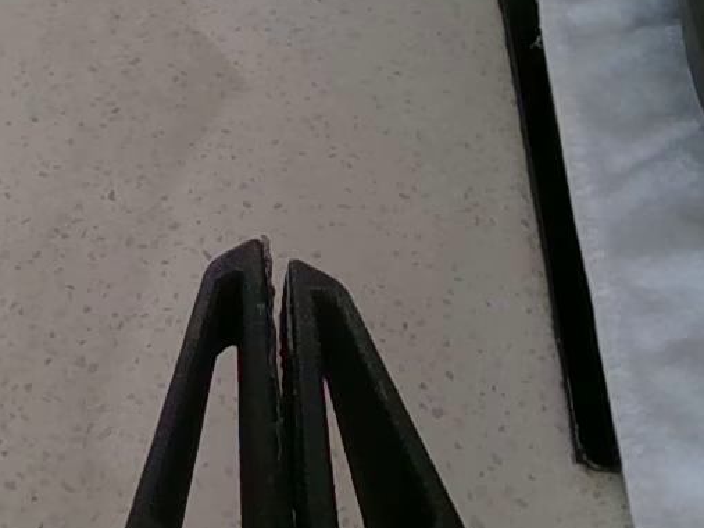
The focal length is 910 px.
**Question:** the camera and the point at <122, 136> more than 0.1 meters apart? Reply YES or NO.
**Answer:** YES

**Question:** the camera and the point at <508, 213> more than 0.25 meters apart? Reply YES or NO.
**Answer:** YES

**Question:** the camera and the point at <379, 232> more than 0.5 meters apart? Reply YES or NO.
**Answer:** NO

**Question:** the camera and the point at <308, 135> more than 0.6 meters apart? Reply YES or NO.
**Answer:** NO

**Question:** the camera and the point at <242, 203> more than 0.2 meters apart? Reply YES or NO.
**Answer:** YES

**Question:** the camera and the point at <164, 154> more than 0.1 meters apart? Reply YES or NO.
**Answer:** YES

